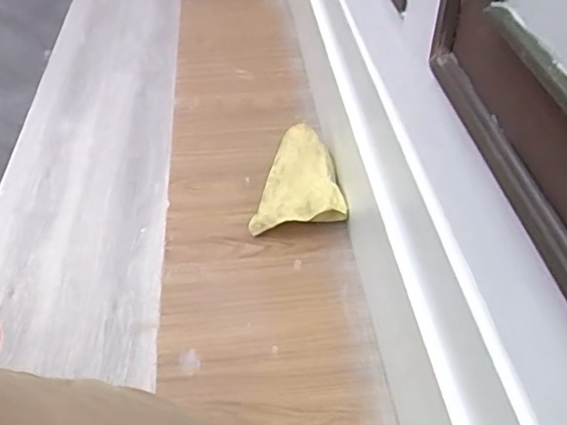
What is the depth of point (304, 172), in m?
0.909
